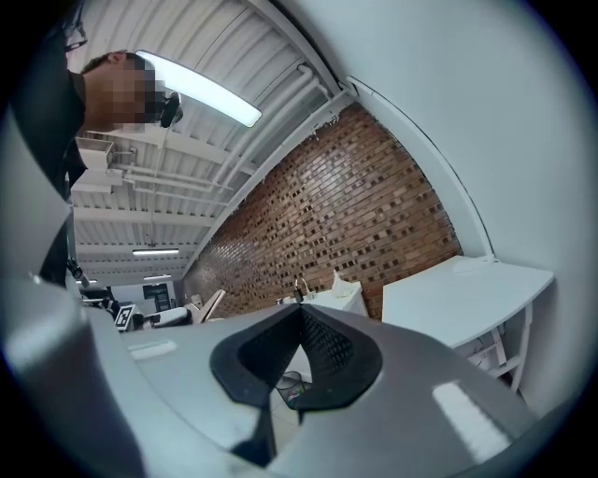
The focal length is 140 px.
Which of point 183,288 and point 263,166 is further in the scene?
point 183,288

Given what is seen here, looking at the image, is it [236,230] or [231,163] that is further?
[236,230]

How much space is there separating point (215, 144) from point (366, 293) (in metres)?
2.44

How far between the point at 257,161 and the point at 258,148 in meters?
0.23

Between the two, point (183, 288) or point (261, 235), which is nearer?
point (261, 235)

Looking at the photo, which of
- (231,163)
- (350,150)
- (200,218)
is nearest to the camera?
(350,150)

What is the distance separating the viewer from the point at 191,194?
210.2 centimetres

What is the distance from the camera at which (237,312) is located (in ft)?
7.33

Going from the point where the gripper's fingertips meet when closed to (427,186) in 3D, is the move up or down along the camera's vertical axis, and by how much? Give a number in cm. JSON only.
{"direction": "up", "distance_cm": 41.3}

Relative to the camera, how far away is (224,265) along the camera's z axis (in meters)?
2.50

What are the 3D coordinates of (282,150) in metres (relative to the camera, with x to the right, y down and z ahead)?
(-0.250, -1.033, 1.581)

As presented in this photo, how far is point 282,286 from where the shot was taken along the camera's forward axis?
5.262ft

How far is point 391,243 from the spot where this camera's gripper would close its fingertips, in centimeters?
111.0

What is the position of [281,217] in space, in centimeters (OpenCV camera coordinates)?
(-24.9, -19.6, 163.4)

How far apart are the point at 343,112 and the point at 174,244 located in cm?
503.4

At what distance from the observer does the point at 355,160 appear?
3.769 feet

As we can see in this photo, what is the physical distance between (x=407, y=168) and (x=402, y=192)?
0.21 m

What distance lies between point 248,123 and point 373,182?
126.7cm

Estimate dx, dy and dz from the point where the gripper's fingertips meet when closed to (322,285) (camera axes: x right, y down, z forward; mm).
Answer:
(197, 434, 1199)

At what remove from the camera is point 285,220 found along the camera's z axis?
1.60 metres

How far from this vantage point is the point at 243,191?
6.761ft

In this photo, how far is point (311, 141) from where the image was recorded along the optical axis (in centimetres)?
142.8

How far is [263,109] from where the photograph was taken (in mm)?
1321

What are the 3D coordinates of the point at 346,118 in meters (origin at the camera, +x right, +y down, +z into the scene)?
(0.447, -1.209, 1.186)

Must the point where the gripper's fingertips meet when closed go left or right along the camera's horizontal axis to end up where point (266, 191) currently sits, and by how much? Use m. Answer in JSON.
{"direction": "left", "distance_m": 0.477}

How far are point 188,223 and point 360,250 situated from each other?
335.1 centimetres

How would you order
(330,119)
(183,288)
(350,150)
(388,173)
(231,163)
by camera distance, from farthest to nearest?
(183,288) → (231,163) → (330,119) → (350,150) → (388,173)
